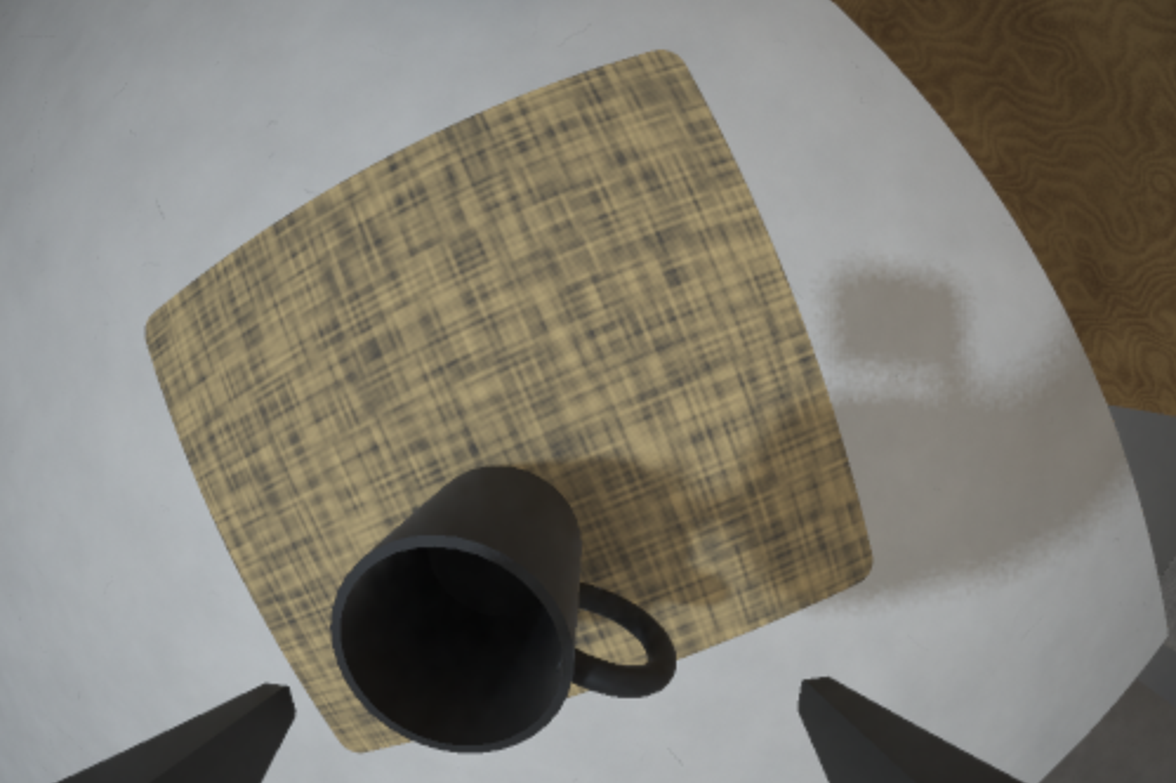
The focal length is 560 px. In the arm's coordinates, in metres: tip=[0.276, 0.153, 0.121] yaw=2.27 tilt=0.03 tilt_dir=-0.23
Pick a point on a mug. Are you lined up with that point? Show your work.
Mug: pixel (481, 626)
Where the gripper would land: (566, 527)
Gap right in the picture ≈ -0.036 m
Gap up in the picture ≈ -0.038 m
Picture right, in the arm's axes = (cos(yaw), sin(yaw)) = (cos(2.27), sin(2.27)) = (-0.644, 0.765)
Picture up, in the arm's axes = (-sin(yaw), cos(yaw)) = (-0.765, -0.644)
Move = gap right × picture right + gap up × picture up = -0.036 × (-0.644, 0.765) + (-0.038) × (-0.765, -0.644) = (0.052, -0.003) m
New position = tip + move = (0.276, 0.153) + (0.052, -0.003) = (0.328, 0.150) m
Distance to move = √(0.052² + (-0.003)²) = 0.052 m
Lined up (within 0.02 m)? 0.052 ≥ 0.02, so no
